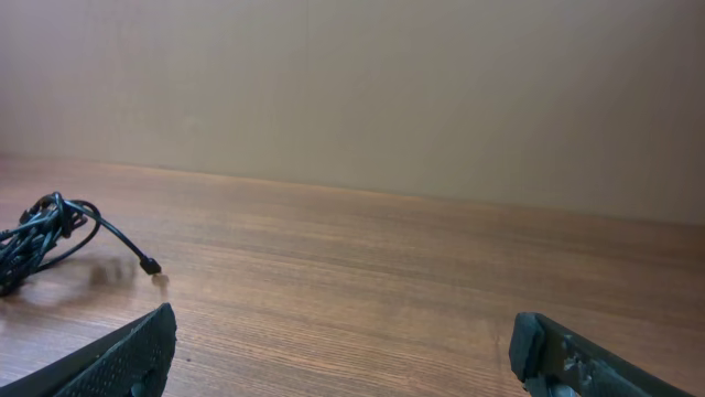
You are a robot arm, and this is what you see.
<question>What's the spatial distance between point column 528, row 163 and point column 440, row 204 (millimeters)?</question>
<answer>Looks like 154 mm.</answer>
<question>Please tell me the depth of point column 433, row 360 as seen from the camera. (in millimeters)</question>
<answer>313 mm, roughly.</answer>
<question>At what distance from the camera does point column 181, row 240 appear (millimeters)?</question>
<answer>475 mm or so.</answer>
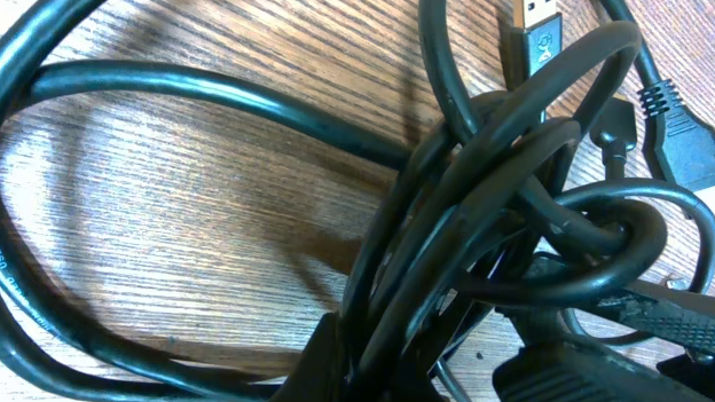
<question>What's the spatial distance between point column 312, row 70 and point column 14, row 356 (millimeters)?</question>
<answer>Looks like 100 mm.</answer>
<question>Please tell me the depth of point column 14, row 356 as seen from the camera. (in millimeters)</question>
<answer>87 mm, roughly.</answer>
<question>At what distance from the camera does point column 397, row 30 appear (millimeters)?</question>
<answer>107 mm or so.</answer>
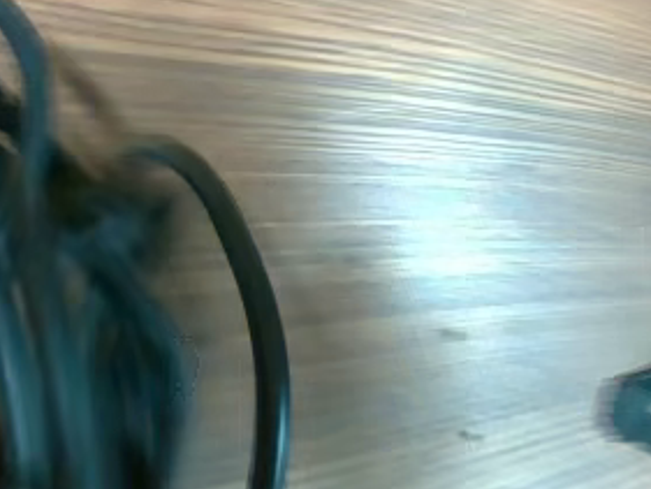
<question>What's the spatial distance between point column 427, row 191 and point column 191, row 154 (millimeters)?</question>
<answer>Looks like 87 mm.</answer>
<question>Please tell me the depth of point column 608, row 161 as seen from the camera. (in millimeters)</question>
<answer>314 mm, roughly.</answer>
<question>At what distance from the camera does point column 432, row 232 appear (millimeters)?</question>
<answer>264 mm or so.</answer>
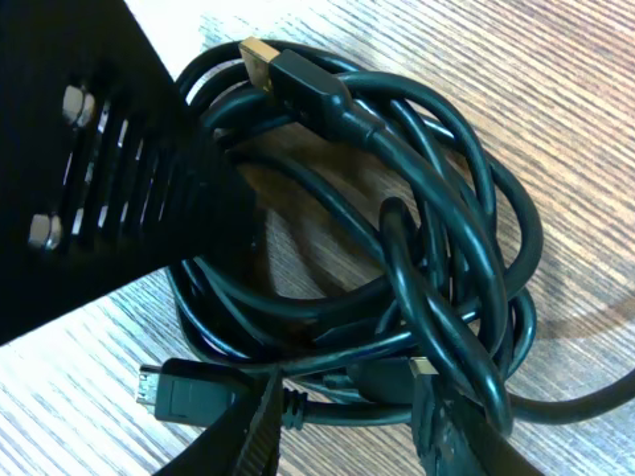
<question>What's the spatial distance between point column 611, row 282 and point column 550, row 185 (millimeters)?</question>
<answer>Looks like 37 mm.</answer>
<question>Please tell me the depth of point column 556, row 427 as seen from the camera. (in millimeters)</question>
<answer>135 mm, roughly.</answer>
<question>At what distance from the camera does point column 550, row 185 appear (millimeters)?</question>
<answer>137 mm or so.</answer>
